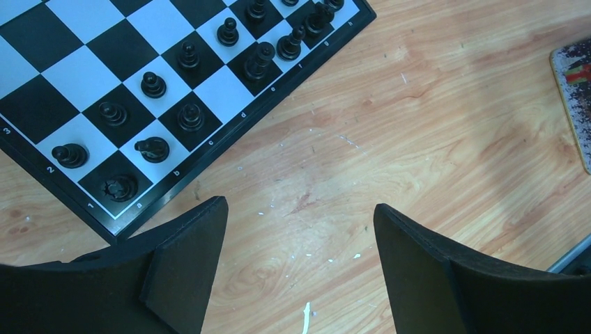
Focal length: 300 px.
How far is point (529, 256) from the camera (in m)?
0.343
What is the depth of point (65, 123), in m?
0.188
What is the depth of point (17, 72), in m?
0.181
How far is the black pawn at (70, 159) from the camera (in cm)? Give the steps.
Physical span ≈ 1.5 cm
Edges: (67, 144), (73, 168)
Span in the image = √((73 − 67)² + (168 − 144)²) = 25 px
Depth = focal length × physical span / span in the image = 300 × 1.5 / 25 = 18.0 cm
